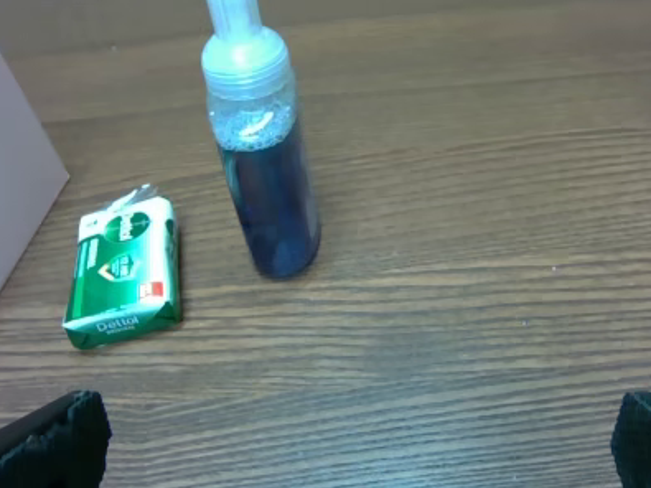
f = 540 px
Question: Find which of the spot at pixel (x=58, y=485) and the spot at pixel (x=543, y=465) lies farther from the camera. Answer in a sentence.
Answer: Depth comparison of the spot at pixel (x=58, y=485) and the spot at pixel (x=543, y=465): the farther is the spot at pixel (x=543, y=465).

Question: Find which of the spot at pixel (x=534, y=221) and the spot at pixel (x=277, y=126) lies farther from the camera. Answer in a sentence.
Answer: Depth comparison of the spot at pixel (x=534, y=221) and the spot at pixel (x=277, y=126): the farther is the spot at pixel (x=534, y=221).

Question: Find which of the spot at pixel (x=17, y=384) and the spot at pixel (x=7, y=470) lies farther from the camera. Answer in a sentence.
Answer: Depth comparison of the spot at pixel (x=17, y=384) and the spot at pixel (x=7, y=470): the farther is the spot at pixel (x=17, y=384).

Question: what is distance of the spot at pixel (x=531, y=295) to the camera
Answer in a sentence.
Answer: In this image, the depth of the spot at pixel (x=531, y=295) is roughly 11.1 inches.

